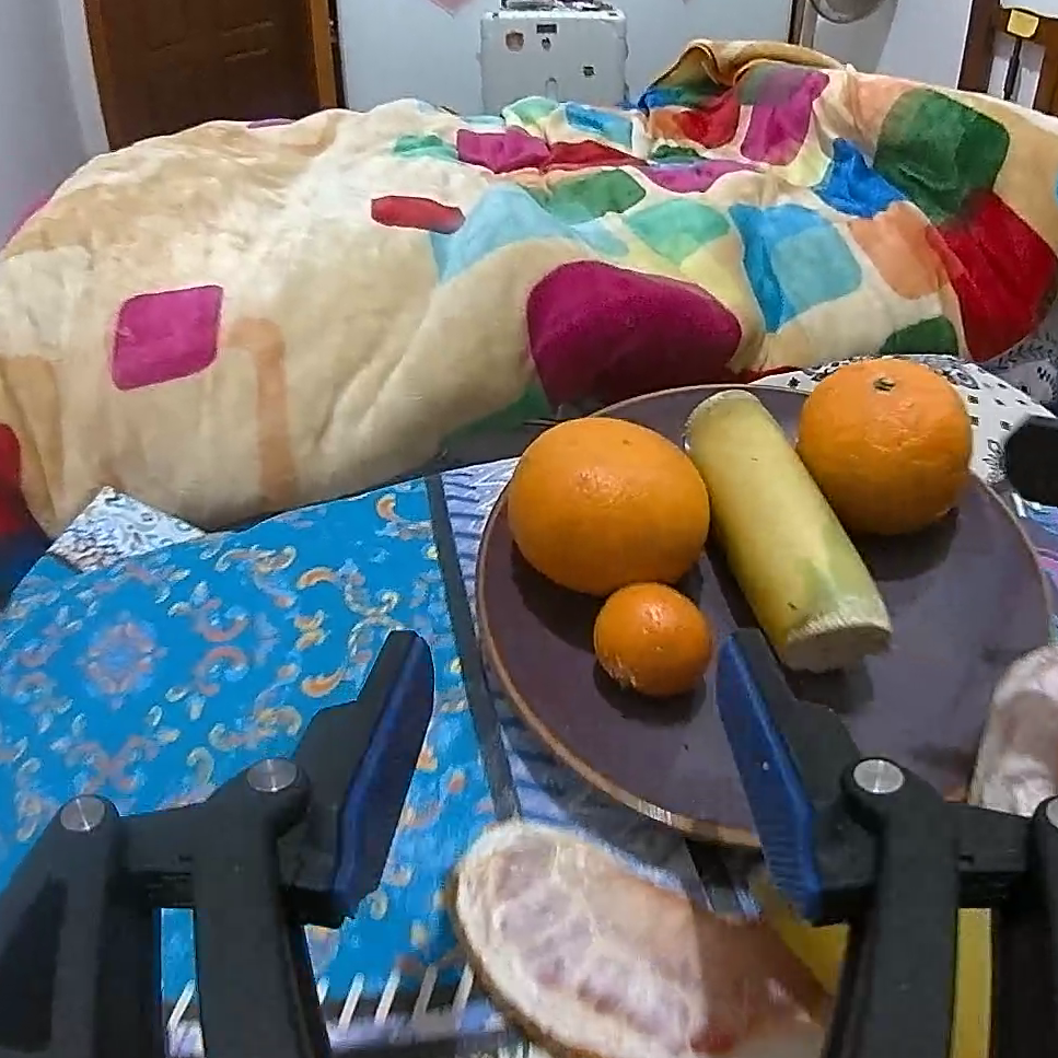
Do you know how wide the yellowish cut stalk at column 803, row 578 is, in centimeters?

3.6 centimeters

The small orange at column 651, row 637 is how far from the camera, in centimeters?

17.4 centimeters

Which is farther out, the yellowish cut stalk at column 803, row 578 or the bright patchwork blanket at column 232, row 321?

The bright patchwork blanket

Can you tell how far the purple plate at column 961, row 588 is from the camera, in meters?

0.209 meters

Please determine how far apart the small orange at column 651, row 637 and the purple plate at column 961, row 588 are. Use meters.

0.122 meters

